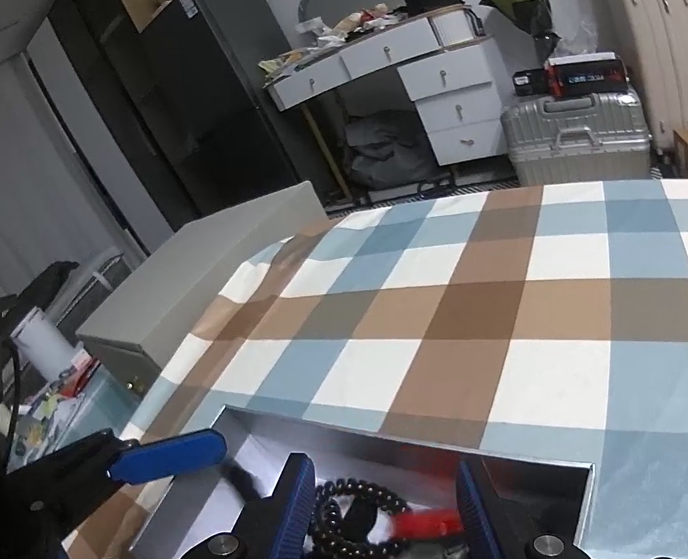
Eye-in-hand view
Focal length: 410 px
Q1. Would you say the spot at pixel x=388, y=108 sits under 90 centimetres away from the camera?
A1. No

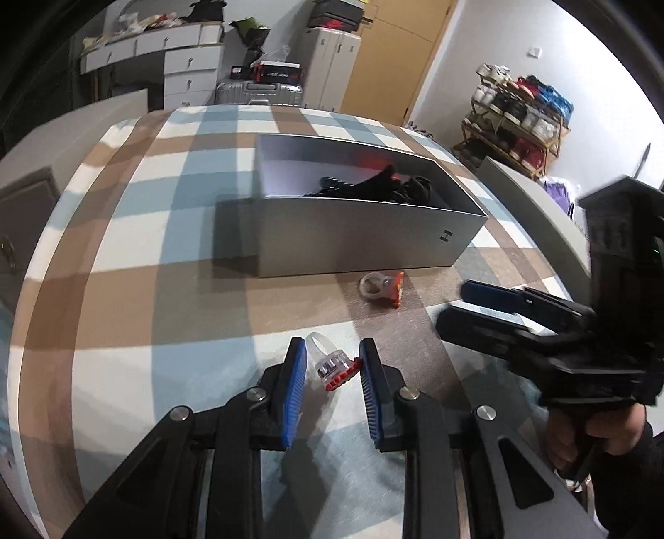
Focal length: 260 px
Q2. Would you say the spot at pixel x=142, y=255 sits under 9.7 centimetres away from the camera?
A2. No

